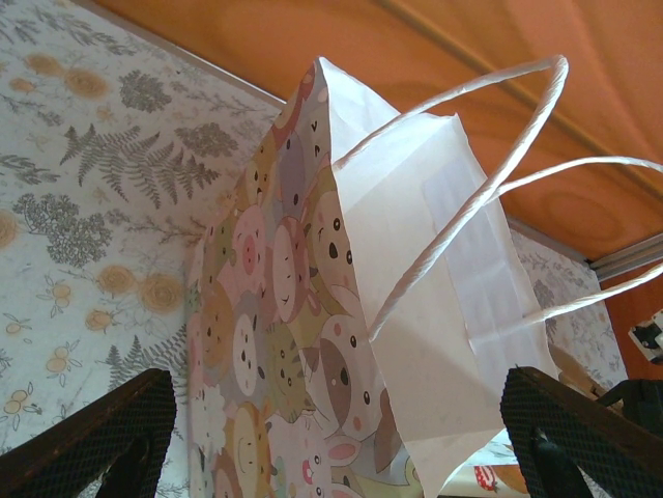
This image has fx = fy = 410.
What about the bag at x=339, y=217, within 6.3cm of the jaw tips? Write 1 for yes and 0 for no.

0

